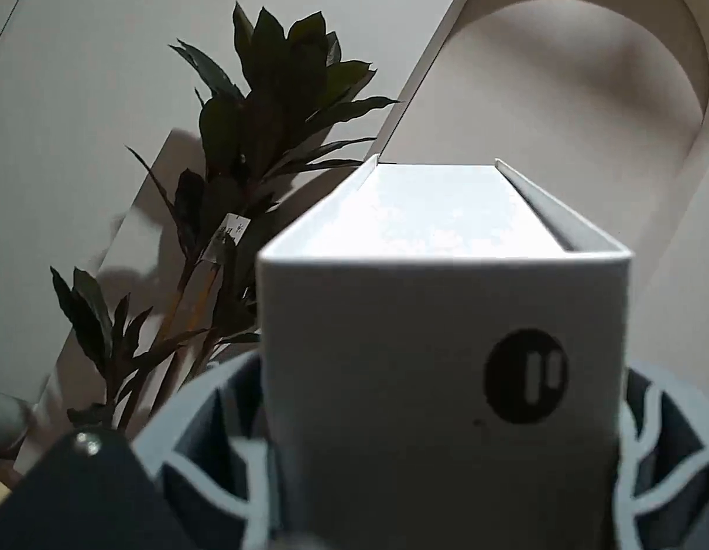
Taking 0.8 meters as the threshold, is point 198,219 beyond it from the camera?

Yes.

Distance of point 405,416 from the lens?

About 0.08 meters.

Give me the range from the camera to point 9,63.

About 1.78 meters.

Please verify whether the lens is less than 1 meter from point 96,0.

No.

